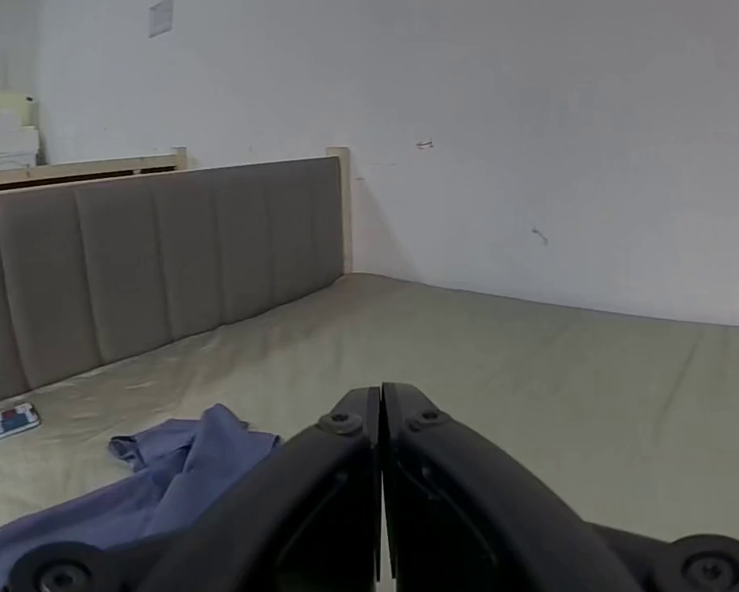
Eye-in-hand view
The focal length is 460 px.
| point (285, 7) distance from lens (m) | 1.32 |
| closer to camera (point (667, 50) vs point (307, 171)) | point (667, 50) |
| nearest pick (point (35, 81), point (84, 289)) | point (84, 289) |
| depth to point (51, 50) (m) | 2.61 |
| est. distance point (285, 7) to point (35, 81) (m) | 3.15 |
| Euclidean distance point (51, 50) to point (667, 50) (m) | 3.88 |
